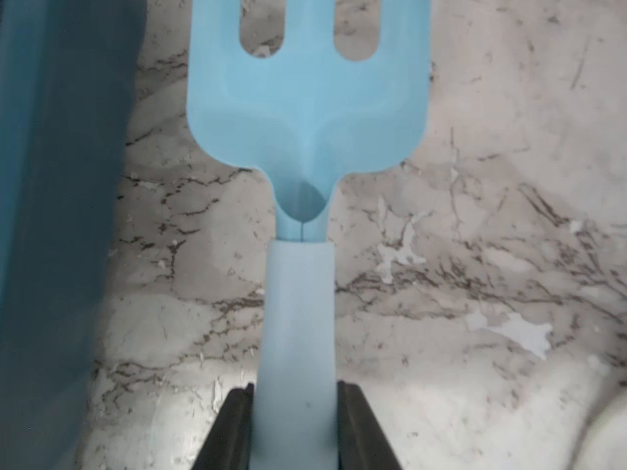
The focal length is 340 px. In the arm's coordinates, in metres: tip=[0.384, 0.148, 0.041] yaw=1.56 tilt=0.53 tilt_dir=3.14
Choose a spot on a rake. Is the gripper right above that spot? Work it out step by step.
Rake: at (309, 102)
Going straight down, the gripper lands at: (286, 409)
Gap right in the image ≈ 0.005 m
Gap up in the image ≈ 0.080 m
Image right, in the arm's axes = (cos(yaw), sin(yaw)) = (cos(1.56), sin(1.56)) = (0.011, 1.000)
Image up, in the arm's axes = (-sin(yaw), cos(yaw)) = (-1.000, 0.011)
Move = gap right × image right + gap up × image up = 0.005 × (0.011, 1.000) + 0.080 × (-1.000, 0.011) = (-0.080, 0.006) m
Target = tip + move = (0.384, 0.148) + (-0.080, 0.006) = (0.304, 0.154) m
Length of the move = √((-0.080)² + 0.006²) = 0.080 m
Lined up (within 0.02 m)? 0.080 ≥ 0.02, so no
